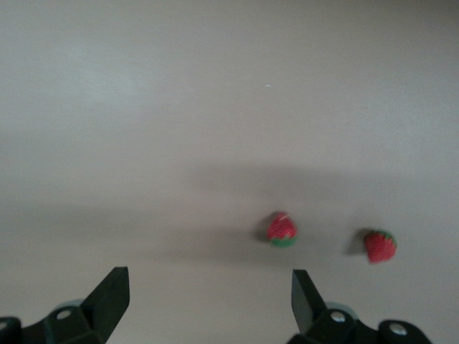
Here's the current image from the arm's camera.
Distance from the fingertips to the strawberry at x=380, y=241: 22.3cm.
